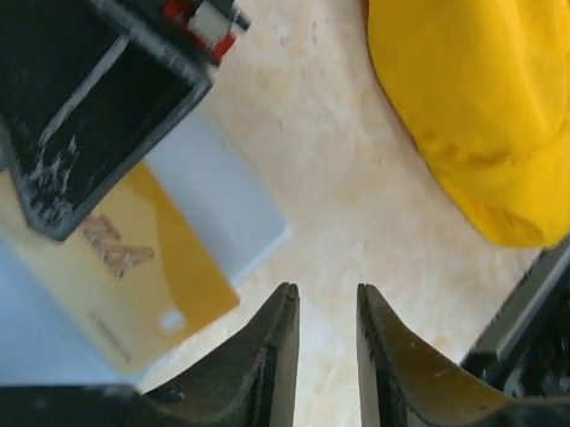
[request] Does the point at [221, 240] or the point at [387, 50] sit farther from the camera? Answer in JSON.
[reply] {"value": "point at [387, 50]"}
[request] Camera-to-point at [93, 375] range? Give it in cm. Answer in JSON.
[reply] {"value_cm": 20.3}
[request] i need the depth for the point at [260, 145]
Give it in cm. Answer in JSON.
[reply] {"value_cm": 25.7}
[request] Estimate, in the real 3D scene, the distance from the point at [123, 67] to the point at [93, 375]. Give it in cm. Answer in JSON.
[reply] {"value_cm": 11.8}
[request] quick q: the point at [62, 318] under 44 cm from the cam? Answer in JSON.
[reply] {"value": true}
